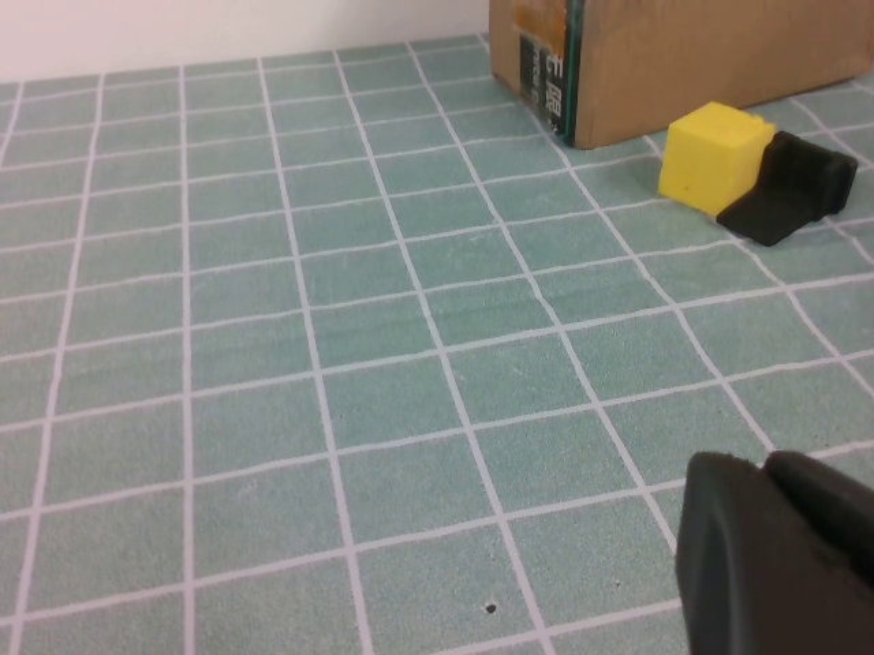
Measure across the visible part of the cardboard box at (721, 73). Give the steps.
Physical span ≈ 21.7 cm
Edges: (496, 73), (858, 73)
Span in the image = 858 − 496 = 362 px
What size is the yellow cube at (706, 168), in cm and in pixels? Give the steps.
Physical span ≈ 4.9 cm
Edges: (691, 206), (731, 108)
Span in the image = √((731 − 691)² + (206 − 108)²) = 106 px
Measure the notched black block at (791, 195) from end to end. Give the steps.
Physical span ≈ 5.0 cm
Edges: (760, 241), (825, 149)
Span in the image = √((825 − 760)² + (241 − 149)²) = 113 px
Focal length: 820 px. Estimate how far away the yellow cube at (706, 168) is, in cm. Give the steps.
Depth = focal length × physical span / span in the image = 820 × 4.9 / 106 = 37.9 cm
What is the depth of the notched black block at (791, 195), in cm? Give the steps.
Depth = focal length × physical span / span in the image = 820 × 5.0 / 113 = 36.3 cm
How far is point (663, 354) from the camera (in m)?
0.323
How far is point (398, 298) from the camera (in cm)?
36.2
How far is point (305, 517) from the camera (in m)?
0.274
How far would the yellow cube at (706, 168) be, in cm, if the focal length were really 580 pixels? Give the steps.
Depth = focal length × physical span / span in the image = 580 × 4.9 / 106 = 26.8 cm
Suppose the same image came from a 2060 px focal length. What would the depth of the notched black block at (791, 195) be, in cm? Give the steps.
Depth = focal length × physical span / span in the image = 2060 × 5.0 / 113 = 91.2 cm
